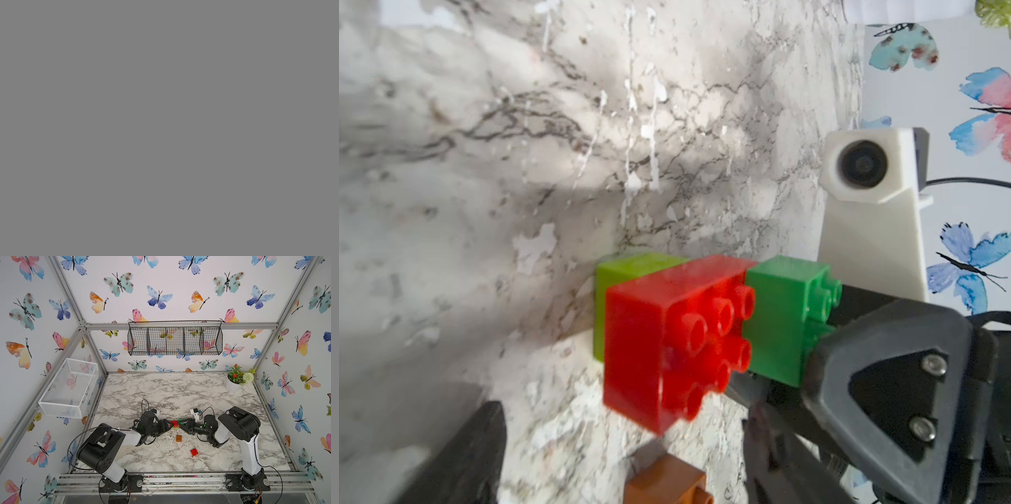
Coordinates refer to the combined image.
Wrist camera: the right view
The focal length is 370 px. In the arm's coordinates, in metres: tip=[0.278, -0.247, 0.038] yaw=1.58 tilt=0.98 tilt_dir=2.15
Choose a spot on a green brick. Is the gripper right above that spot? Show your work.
Green brick: at (786, 317)
Spot straight below the gripper: (554, 387)
Gap right in the image ≈ 0.047 m
Gap up in the image ≈ 0.019 m
Image right, in the arm's axes = (cos(yaw), sin(yaw)) = (cos(1.58), sin(1.58)) = (-0.009, 1.000)
Image up, in the arm's axes = (-sin(yaw), cos(yaw)) = (-1.000, -0.009)
Move = gap right × image right + gap up × image up = 0.047 × (-0.009, 1.000) + 0.019 × (-1.000, -0.009) = (-0.019, 0.047) m
Target = tip + move = (0.278, -0.247) + (-0.019, 0.047) = (0.259, -0.200) m
Length of the move = √((-0.019)² + 0.047²) = 0.051 m
Lined up (within 0.02 m)? 0.051 ≥ 0.02, so no
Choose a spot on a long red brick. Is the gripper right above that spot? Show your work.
Long red brick: at (665, 345)
Spot straight below the gripper: (554, 387)
Gap right in the image ≈ 0.002 m
Gap up in the image ≈ 0.019 m
Image right, in the arm's axes = (cos(yaw), sin(yaw)) = (cos(1.58), sin(1.58)) = (-0.009, 1.000)
Image up, in the arm's axes = (-sin(yaw), cos(yaw)) = (-1.000, -0.009)
Move = gap right × image right + gap up × image up = 0.002 × (-0.009, 1.000) + 0.019 × (-1.000, -0.009) = (-0.019, 0.002) m
Target = tip + move = (0.278, -0.247) + (-0.019, 0.002) = (0.259, -0.245) m
Length of the move = √((-0.019)² + 0.002²) = 0.019 m
Lined up (within 0.02 m)? 0.019 < 0.02, so yes
